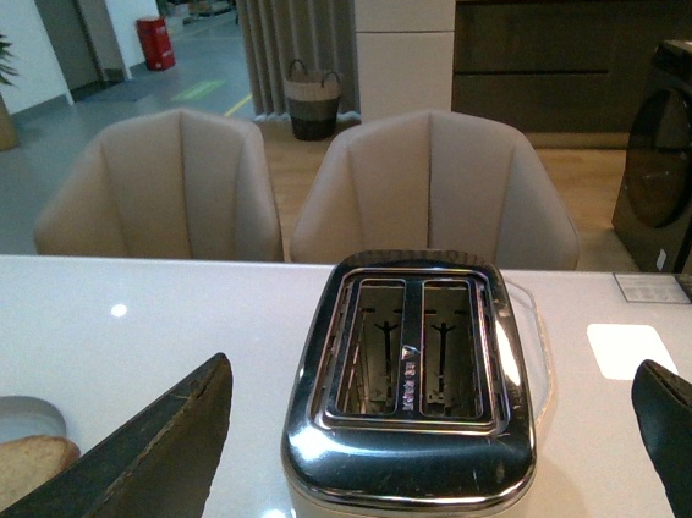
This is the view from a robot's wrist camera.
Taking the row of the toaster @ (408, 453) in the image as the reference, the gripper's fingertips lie above it.
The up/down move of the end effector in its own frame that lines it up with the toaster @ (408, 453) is 6.4 inches down.
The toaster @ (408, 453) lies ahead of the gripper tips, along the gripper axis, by 4.3 inches.
